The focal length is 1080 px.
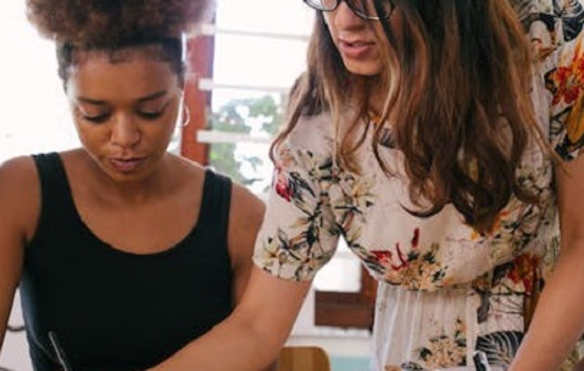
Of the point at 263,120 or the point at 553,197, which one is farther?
the point at 263,120

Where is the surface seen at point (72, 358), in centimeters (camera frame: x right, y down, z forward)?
(-32, 25, 154)

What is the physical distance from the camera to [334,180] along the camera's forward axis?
4.61 ft

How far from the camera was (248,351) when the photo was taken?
54.6 inches

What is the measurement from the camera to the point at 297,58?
3.63 m

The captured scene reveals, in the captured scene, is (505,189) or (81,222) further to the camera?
(81,222)

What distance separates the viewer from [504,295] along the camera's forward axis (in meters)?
1.40

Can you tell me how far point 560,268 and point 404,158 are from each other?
0.74ft

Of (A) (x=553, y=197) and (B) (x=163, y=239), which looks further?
(B) (x=163, y=239)

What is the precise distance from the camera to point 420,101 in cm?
126

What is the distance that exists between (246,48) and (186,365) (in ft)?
7.71

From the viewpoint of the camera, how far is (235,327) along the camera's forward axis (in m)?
1.40

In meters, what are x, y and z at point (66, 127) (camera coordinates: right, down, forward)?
(-0.70, -0.18, 3.33)

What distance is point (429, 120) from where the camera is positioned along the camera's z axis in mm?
1274

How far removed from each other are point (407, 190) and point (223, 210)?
37 cm

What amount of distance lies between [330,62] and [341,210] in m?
0.19

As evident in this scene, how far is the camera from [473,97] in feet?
4.24

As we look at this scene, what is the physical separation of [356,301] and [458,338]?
218cm

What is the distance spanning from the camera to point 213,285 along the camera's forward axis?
5.26 feet

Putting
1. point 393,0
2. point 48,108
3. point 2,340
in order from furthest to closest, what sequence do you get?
point 48,108 → point 2,340 → point 393,0

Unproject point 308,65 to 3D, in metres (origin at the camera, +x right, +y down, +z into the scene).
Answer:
(0.02, -0.16, 1.42)

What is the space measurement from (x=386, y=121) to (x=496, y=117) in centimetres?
13

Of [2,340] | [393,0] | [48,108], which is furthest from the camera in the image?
[48,108]
